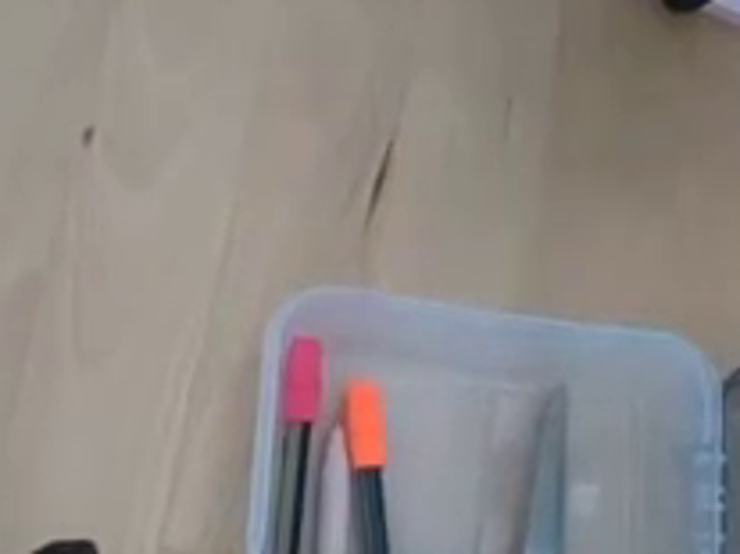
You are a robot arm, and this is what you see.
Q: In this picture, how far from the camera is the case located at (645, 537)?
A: About 33.8 centimetres
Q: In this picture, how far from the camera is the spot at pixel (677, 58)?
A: About 41.0 centimetres
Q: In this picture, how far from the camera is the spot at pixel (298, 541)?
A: About 31.4 centimetres
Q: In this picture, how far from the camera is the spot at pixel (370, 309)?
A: About 34.1 centimetres
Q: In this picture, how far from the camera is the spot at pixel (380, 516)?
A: About 31.4 centimetres
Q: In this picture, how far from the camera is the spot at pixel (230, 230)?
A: About 35.0 centimetres
